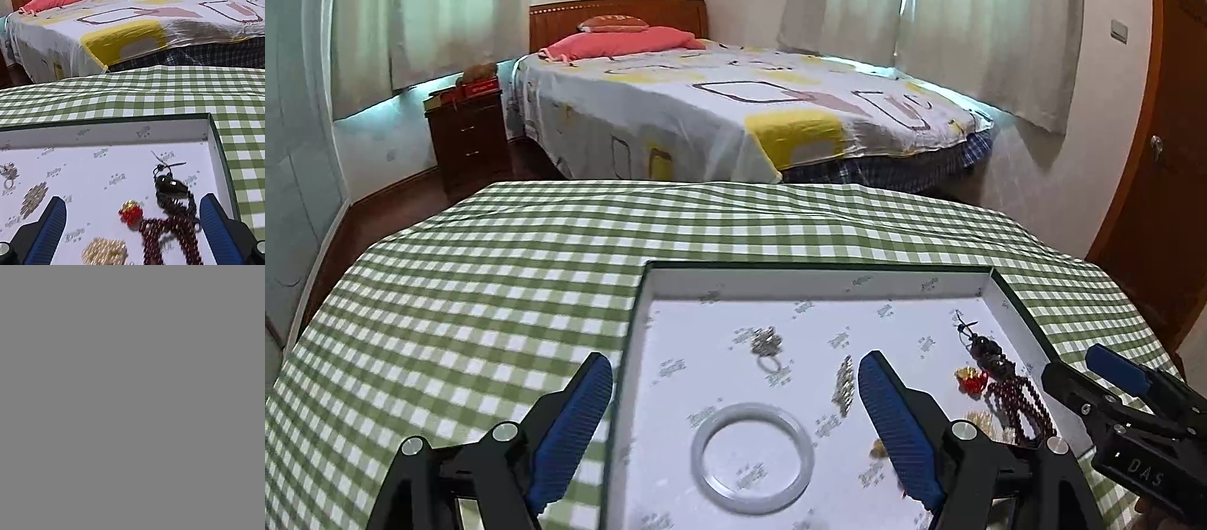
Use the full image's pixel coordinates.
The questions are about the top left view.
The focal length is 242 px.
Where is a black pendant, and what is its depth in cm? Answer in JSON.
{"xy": [171, 184], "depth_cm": 21.5}
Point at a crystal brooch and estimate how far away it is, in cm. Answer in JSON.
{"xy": [32, 196], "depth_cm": 24.0}
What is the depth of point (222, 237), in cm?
8.6
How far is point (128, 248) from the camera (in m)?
0.183
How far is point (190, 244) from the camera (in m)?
0.163
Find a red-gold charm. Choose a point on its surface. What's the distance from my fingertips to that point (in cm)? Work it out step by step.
Where the fingertips would meet: at (133, 206), depth ≈ 12.9 cm
Red-gold charm: at (131, 212), depth ≈ 19.7 cm
Ahead = object depth − fingertip depth = 19.7 − 12.9 = 6.8 cm
Right of the fingertips ≈ -0.1 cm
Down from the fingertips ≈ 2.4 cm
Total distance = √(ahead² + right² + down²) = √(6.8² + (-0.1)² + 2.4²) = 7.2 cm
